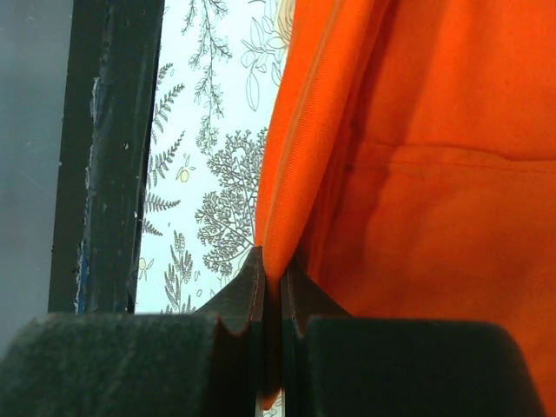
distance from camera to the fabric at pixel (434, 174)? [centimetres] 12.5cm from the camera.
i need the depth for the spot at (358, 234)
[centimetres] Around 14.0cm.
Distance of the fabric at pixel (434, 174) relative to the spot at (185, 74)? [centimetres] 16.0cm or so.
What distance is the spot at (466, 391) from the camera at? [centimetres] Looks like 3.0cm.
